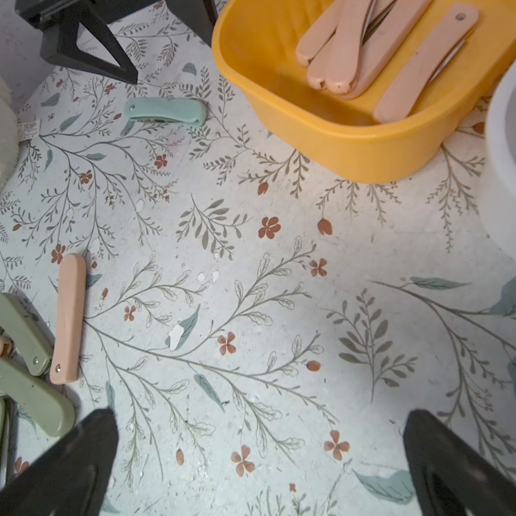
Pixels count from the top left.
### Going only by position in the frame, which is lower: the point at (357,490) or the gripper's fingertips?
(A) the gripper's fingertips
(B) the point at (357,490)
B

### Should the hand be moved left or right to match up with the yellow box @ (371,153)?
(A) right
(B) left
A

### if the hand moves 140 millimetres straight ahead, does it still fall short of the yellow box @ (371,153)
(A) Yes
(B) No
B

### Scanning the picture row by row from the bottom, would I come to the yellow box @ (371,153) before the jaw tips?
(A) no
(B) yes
A

